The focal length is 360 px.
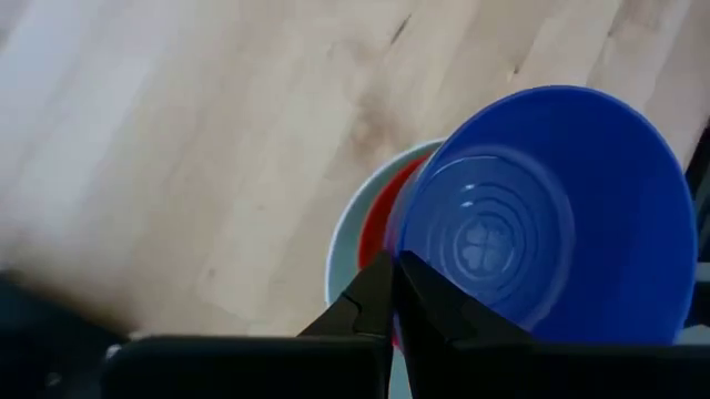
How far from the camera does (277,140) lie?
0.25 metres

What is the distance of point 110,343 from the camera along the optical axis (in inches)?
8.83

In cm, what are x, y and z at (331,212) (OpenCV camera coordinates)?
(-1.9, 0.6, 25.3)

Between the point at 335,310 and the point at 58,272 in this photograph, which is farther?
the point at 58,272

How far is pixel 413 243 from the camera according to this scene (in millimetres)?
136

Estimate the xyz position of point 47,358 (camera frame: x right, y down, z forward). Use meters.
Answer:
(-0.188, 0.094, 0.215)

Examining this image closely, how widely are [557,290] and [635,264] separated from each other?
0.03 metres

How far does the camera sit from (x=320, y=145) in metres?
0.26

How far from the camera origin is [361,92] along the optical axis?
258 millimetres

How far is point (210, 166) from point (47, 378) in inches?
6.20

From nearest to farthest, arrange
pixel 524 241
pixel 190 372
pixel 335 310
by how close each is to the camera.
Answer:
pixel 190 372
pixel 335 310
pixel 524 241

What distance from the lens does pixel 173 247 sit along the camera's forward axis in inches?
9.72

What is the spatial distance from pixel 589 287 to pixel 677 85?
23.3 cm

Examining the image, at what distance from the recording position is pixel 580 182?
141 mm

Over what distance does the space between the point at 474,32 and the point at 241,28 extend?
0.17 metres

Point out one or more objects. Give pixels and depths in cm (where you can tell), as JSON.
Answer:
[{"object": "white bowl", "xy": [343, 246], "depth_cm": 20.6}, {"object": "red bowl", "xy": [382, 217]}]

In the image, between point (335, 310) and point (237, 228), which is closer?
point (335, 310)

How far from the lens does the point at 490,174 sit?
0.14 metres
